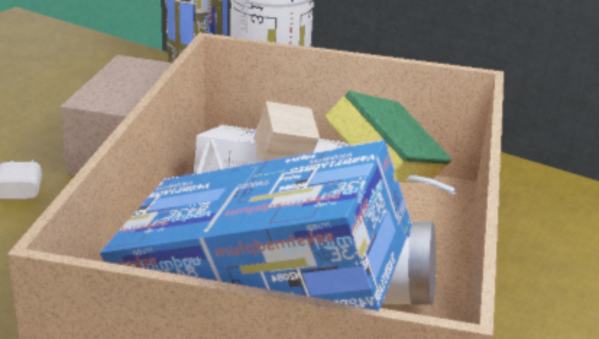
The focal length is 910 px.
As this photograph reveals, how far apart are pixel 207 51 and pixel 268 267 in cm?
41.2

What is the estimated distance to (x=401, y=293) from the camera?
663 mm

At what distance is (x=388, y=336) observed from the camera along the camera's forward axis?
540 millimetres

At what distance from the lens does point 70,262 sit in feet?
1.85

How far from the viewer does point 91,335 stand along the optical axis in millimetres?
588

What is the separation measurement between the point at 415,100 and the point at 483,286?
0.35 meters

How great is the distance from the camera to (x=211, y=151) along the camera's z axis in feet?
2.72

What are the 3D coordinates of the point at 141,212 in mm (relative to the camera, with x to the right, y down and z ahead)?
(-108, 29, 622)

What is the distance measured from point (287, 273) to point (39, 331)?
176mm

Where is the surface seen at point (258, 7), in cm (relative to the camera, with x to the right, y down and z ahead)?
(-4.2, -16.6, 94.7)

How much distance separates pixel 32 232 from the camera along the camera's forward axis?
59.2 cm

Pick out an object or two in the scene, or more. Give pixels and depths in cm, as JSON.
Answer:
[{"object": "box", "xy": [278, 226], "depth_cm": 53.0}, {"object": "cube", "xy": [285, 132], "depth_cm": 78.2}, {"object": "charger", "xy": [18, 180], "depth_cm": 84.1}]

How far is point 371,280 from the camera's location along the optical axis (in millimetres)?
532

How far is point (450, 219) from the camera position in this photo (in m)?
0.85
